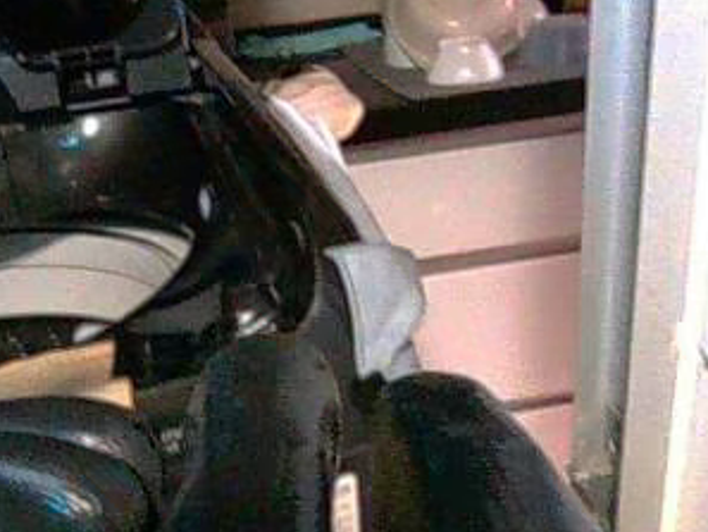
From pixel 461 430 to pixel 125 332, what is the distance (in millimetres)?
417

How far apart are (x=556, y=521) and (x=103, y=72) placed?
65.4 centimetres

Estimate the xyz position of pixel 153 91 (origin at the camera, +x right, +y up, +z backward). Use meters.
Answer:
(-0.142, 0.123, -0.682)

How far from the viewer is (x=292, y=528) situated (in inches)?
2.55

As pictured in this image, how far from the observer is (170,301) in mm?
490

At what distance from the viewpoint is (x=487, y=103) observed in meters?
0.993

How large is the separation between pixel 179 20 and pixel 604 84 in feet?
1.351

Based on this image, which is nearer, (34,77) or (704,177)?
(704,177)

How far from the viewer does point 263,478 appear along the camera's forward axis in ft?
0.228

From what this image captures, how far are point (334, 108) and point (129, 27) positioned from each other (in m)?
0.367

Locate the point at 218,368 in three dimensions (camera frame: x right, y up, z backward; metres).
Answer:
(-0.013, -0.010, -0.089)

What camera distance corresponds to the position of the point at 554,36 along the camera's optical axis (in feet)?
3.543

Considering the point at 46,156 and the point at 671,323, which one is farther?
the point at 46,156

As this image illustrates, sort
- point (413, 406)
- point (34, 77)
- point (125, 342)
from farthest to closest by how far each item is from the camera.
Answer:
point (34, 77) → point (125, 342) → point (413, 406)

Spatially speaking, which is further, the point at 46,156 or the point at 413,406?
the point at 46,156

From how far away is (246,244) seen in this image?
48.6cm

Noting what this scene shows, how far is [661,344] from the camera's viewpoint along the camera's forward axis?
328mm

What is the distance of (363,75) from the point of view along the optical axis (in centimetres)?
112.6

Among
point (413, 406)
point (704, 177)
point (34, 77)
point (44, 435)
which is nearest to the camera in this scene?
point (413, 406)

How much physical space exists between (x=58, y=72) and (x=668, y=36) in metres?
0.488

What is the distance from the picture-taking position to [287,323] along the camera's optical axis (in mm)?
409

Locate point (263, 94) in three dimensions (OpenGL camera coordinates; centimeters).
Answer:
(-5.6, 10.5, -59.4)
